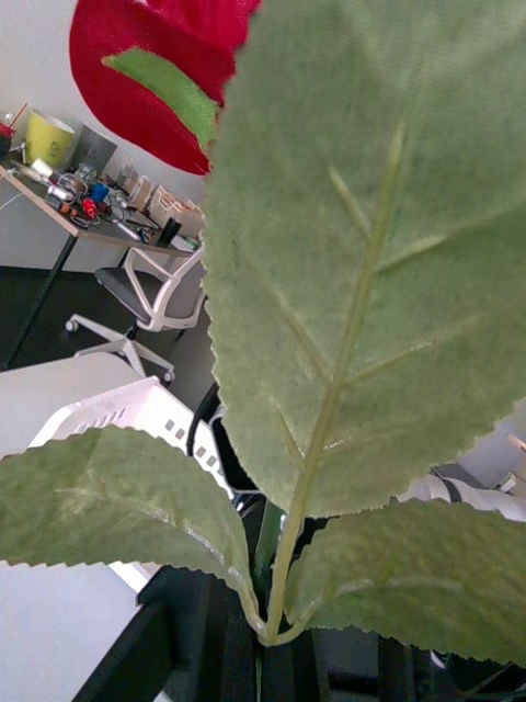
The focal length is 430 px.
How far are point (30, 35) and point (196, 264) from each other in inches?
45.82

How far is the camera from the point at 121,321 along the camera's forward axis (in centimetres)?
301.8

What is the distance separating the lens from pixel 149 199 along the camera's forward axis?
2.73 meters

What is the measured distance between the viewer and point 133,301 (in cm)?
215.3

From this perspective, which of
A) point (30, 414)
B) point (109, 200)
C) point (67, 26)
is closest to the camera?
point (30, 414)

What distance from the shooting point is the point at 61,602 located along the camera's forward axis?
1.586 feet

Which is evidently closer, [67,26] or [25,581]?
[25,581]

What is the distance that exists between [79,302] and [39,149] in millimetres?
1057

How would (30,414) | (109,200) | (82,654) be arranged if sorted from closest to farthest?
(82,654) → (30,414) → (109,200)

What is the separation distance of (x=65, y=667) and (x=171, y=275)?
179.0cm

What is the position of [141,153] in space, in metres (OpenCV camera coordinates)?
(-0.781, -1.305, 2.811)

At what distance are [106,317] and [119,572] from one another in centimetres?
261.2

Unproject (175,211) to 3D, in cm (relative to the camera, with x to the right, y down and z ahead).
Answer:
(-52.3, -86.5, 264.7)

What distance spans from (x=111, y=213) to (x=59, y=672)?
2.17 meters

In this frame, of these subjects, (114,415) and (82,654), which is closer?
(82,654)

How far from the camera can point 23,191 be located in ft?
5.74

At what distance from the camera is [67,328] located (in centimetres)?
250.7

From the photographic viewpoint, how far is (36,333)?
2270 mm

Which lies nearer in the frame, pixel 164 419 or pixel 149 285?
pixel 164 419

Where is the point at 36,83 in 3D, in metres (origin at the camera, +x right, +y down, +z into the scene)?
(-1.028, -1.228, 1.950)

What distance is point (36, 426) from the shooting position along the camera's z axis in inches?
26.85

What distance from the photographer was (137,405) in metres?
0.77

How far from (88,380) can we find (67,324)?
1.87 meters
